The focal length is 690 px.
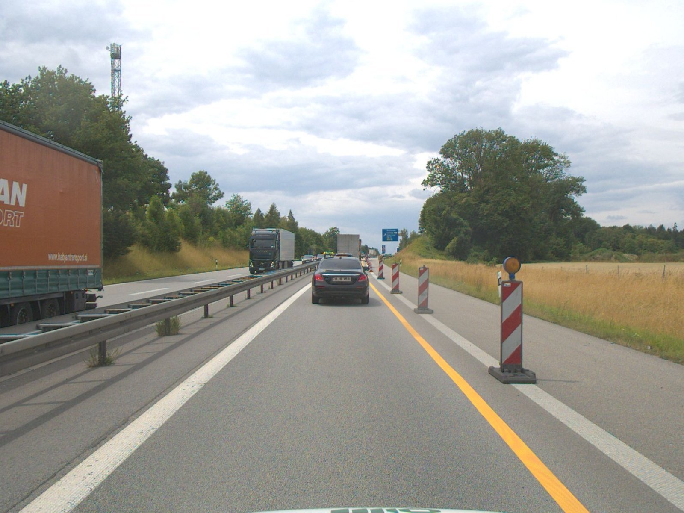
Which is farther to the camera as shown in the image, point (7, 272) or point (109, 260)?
point (109, 260)

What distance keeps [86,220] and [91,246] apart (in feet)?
2.43

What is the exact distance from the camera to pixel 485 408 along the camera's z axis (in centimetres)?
701

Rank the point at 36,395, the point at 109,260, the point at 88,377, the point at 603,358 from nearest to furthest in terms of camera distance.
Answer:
the point at 36,395 → the point at 88,377 → the point at 603,358 → the point at 109,260

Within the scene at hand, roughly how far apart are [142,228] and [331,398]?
60.8 meters

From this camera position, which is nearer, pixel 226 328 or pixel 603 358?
pixel 603 358

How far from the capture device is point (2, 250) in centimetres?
1274

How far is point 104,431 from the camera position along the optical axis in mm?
6102

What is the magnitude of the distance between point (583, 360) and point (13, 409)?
7691mm

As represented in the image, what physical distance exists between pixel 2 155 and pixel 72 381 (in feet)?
18.3

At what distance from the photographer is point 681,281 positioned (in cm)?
2889

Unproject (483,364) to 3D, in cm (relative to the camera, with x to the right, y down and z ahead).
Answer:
(198, 144, 965)

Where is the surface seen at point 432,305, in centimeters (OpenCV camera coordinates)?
(277, 143, 2119)

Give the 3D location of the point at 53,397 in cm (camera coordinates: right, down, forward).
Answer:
(-339, 158, 815)

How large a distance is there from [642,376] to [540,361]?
165 cm

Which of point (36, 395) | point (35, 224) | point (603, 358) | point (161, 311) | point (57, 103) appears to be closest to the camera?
point (36, 395)

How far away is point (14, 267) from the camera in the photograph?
13114 mm

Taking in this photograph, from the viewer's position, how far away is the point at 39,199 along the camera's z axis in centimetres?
1421

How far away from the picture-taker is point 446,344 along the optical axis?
473 inches

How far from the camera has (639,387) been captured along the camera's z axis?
8177 mm

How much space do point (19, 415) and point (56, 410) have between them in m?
0.36

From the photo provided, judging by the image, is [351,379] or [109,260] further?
[109,260]

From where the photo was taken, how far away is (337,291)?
20424 mm
